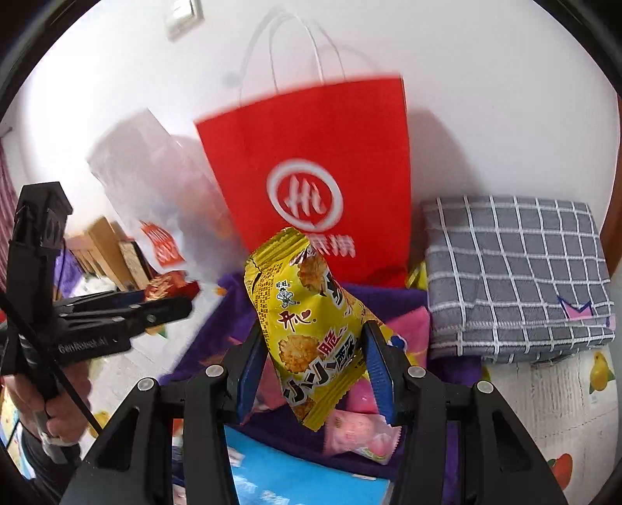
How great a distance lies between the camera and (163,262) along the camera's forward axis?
0.371m

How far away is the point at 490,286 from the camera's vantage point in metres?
0.223

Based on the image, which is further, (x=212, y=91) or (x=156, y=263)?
(x=156, y=263)

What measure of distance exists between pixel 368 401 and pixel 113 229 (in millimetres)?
986

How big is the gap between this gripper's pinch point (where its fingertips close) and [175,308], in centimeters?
10.7

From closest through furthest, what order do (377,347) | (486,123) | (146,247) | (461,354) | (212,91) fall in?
(377,347)
(461,354)
(486,123)
(212,91)
(146,247)

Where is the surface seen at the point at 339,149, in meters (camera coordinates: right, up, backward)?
(0.022, 0.106, -0.203)

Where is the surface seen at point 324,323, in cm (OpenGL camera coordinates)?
(0.3, -2.3, -9.1)

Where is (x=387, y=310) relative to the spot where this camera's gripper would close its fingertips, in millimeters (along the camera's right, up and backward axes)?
(88, -21, -157)

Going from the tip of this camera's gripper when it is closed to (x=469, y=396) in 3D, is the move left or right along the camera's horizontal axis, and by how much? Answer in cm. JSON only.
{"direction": "right", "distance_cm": 5.1}

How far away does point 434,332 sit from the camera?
217mm

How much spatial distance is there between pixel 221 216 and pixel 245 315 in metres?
0.156

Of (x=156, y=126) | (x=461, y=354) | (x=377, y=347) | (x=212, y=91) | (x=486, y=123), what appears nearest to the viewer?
(x=377, y=347)

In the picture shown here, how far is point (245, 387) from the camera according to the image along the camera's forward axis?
0.232ft

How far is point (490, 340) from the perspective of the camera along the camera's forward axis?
18.4cm

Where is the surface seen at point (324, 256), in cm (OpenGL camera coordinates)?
(1.0, 1.0, -30.3)

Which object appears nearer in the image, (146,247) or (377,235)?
(377,235)

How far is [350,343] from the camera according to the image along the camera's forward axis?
0.333 ft

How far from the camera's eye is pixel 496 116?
0.698 ft

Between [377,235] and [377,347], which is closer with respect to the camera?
[377,347]

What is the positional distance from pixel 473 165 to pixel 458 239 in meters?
0.120

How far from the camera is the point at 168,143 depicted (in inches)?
10.63

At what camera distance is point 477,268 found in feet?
0.795

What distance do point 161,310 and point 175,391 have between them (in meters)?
0.098

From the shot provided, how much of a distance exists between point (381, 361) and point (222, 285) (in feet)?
1.085

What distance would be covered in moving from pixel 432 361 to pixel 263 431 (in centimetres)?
18.4

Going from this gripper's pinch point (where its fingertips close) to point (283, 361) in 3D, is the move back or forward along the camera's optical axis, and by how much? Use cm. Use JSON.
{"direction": "back", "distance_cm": 3.8}
